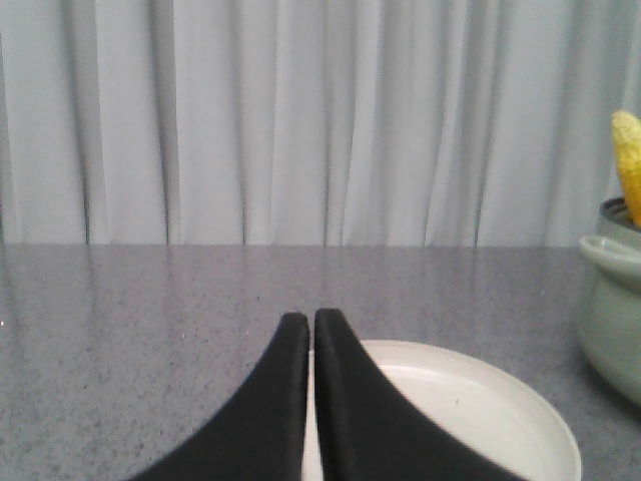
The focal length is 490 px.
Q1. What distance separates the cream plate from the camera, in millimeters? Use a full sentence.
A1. The cream plate lies at roughly 348 mm from the camera.

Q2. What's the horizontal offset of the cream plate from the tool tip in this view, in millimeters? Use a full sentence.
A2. The TCP must translate sideways to align with the cream plate, by 125 mm right.

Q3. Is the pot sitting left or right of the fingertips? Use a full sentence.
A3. For alignment with the pot, the direction of travel is right.

